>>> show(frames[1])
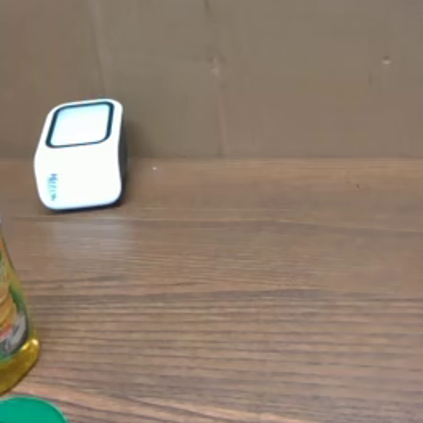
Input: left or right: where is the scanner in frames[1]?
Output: left
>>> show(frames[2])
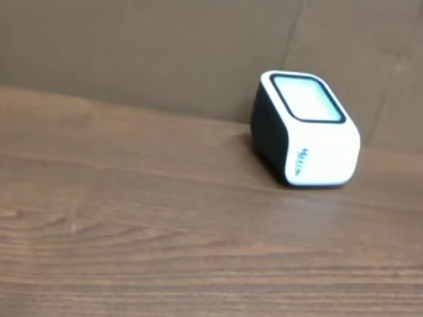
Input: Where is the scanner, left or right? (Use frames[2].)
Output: right
